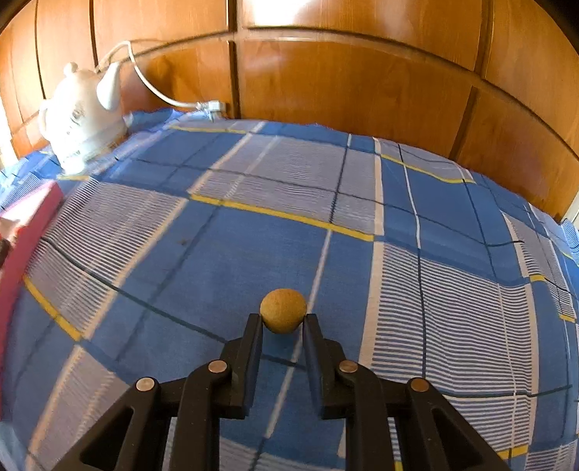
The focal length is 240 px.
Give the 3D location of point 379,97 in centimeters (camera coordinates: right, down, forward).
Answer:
(14.0, -21.6, 30.6)

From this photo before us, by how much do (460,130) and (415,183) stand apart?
0.183 meters

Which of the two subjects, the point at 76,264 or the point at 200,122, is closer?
the point at 76,264

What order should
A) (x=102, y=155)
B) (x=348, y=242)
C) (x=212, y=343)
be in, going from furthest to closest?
(x=102, y=155) > (x=348, y=242) > (x=212, y=343)

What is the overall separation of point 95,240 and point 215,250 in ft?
0.399

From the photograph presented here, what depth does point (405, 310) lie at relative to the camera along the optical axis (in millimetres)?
137

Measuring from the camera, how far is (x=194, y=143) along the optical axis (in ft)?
0.947

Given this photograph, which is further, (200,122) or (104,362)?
(200,122)

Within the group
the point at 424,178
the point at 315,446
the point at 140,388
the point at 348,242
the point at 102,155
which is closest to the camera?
the point at 140,388

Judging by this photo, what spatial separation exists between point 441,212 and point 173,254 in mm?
254

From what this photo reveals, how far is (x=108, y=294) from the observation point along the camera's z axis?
0.130 meters

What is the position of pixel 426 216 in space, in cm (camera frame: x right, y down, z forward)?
(13.5, -2.1, 20.6)

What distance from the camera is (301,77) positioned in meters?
0.317

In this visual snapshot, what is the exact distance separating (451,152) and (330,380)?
414mm

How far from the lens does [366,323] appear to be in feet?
0.431

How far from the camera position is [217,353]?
0.374ft

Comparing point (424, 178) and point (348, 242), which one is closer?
point (348, 242)

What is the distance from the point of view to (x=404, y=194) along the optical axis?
0.748ft

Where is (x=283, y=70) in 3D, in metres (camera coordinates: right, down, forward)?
(-0.007, -0.264, 0.314)

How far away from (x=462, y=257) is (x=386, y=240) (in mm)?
79

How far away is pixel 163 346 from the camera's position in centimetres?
11.2

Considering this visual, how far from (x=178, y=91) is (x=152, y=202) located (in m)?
0.310

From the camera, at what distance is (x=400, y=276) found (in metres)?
0.156
